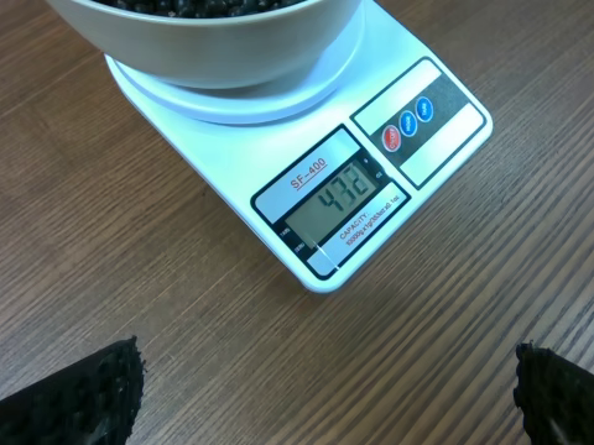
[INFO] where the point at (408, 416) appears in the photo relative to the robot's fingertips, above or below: below
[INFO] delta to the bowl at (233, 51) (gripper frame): left by 38 mm, up by 64 mm, forward by 89 mm
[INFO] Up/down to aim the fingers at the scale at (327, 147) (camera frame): up
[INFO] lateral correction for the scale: left by 6 mm
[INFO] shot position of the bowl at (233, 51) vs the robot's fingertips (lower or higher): higher
